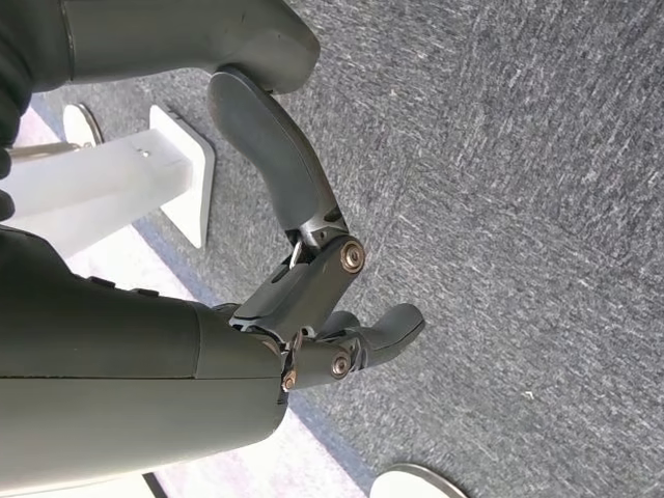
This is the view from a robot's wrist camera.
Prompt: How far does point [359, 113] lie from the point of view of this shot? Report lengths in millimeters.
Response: About 851 mm.

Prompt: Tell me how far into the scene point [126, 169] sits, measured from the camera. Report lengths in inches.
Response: About 47.6 in.

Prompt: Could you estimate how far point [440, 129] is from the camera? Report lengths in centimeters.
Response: About 74.3 cm.

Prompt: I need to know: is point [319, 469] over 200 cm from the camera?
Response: Nope.

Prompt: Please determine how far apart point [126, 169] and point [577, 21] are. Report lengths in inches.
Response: About 42.7 in.

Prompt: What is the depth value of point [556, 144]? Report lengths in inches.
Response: About 24.6 in.

